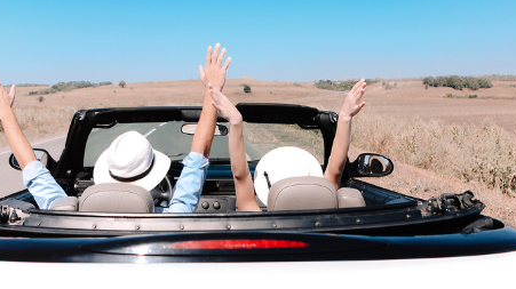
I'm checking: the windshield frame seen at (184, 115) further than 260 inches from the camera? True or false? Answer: false
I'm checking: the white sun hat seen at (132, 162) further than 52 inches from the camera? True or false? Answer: true
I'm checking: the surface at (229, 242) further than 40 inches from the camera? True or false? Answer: true
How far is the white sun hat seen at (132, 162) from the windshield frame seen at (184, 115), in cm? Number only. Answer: 113.9
